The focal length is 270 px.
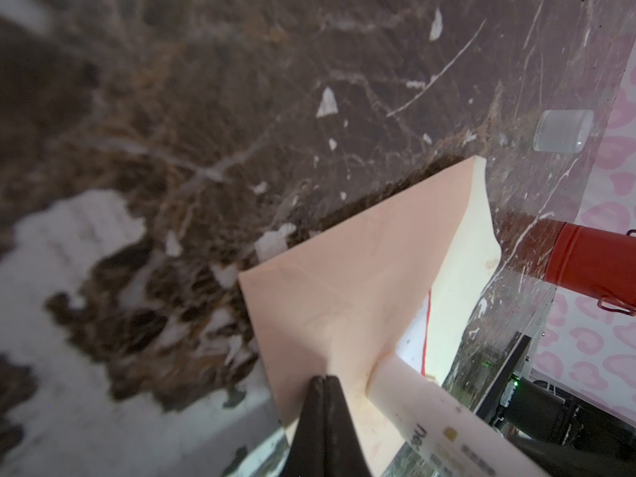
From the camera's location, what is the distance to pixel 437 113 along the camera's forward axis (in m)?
0.100

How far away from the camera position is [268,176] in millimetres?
63

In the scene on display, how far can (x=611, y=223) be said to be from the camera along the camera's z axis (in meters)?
0.473

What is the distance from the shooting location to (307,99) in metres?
0.064

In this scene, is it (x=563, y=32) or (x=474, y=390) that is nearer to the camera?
(x=563, y=32)

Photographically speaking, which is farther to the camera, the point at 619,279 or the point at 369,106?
the point at 619,279

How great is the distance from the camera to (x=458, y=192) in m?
0.121

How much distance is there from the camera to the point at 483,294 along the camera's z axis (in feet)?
0.690

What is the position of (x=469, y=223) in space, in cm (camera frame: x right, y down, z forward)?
(8.3, -0.7, 14.4)

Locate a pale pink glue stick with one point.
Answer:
[439,421]

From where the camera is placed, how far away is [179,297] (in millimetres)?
57

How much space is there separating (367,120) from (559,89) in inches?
8.38

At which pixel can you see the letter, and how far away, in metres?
(413, 343), 0.140 metres

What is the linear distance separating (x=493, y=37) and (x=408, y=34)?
0.203 feet

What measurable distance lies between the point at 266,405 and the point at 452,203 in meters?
0.107

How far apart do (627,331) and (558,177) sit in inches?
18.79

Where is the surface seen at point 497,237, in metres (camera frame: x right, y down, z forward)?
(0.132, -0.001, 0.193)

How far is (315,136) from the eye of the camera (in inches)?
2.68

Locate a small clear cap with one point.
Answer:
(563, 130)

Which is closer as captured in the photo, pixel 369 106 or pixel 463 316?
pixel 369 106
